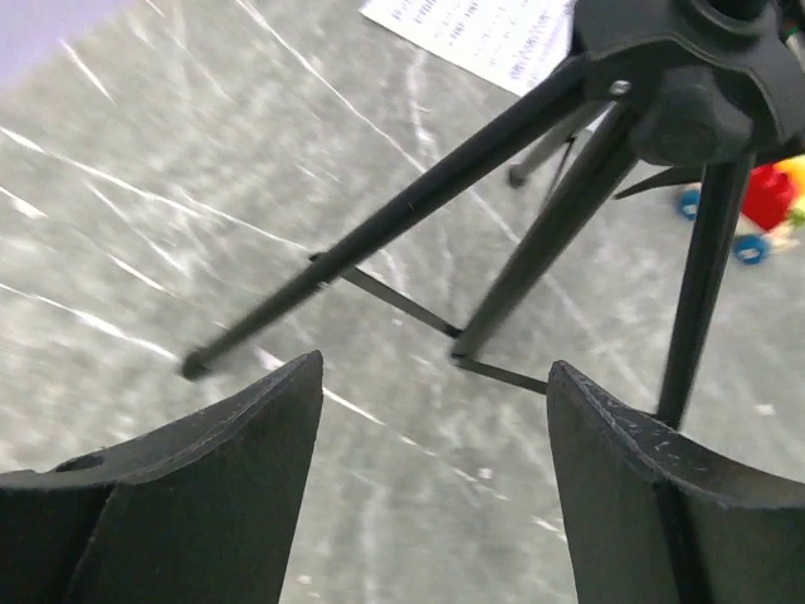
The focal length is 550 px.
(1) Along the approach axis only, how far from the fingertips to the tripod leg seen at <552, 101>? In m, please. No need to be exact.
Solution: Still 0.06 m.
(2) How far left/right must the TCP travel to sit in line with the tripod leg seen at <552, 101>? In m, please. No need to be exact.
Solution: That's 0.03 m to the right.
